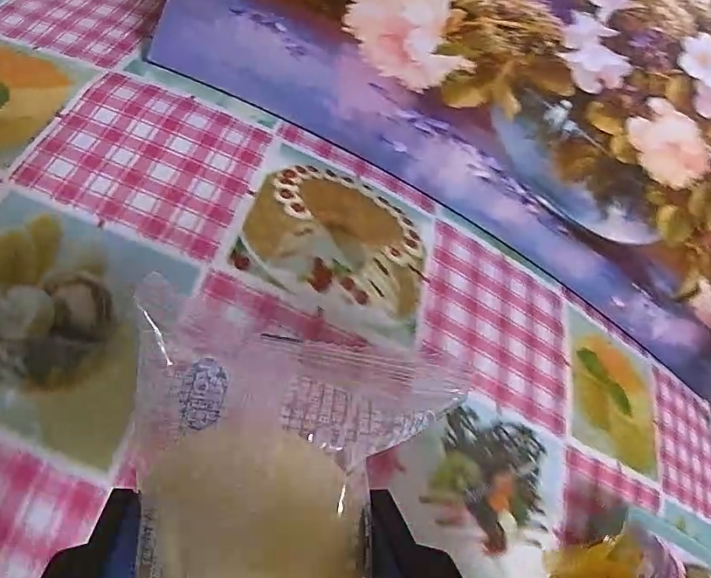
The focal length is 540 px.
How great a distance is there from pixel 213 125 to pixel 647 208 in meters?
0.32

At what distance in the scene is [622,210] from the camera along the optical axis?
14.67 inches

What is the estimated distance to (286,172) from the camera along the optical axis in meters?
0.33

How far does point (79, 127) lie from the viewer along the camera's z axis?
0.919 feet

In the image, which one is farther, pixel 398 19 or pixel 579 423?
pixel 579 423

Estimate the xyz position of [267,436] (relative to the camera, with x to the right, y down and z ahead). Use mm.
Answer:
(-17, 30, 104)

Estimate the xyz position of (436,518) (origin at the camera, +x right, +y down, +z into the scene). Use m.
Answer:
(0.045, 0.113, 0.252)

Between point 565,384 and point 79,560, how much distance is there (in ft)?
1.13

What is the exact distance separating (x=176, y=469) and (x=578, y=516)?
293 mm

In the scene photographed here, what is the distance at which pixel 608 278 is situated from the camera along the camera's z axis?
1.327ft

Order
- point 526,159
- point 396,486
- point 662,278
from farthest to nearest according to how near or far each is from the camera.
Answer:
1. point 662,278
2. point 526,159
3. point 396,486

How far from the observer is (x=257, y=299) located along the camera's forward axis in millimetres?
271

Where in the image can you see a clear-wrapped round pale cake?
[257,535]

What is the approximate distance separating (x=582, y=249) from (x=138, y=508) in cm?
38.1

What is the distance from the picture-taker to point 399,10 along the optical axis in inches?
12.31

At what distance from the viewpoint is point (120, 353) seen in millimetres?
221

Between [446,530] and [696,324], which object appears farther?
[696,324]

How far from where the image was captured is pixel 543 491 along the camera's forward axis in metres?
0.30
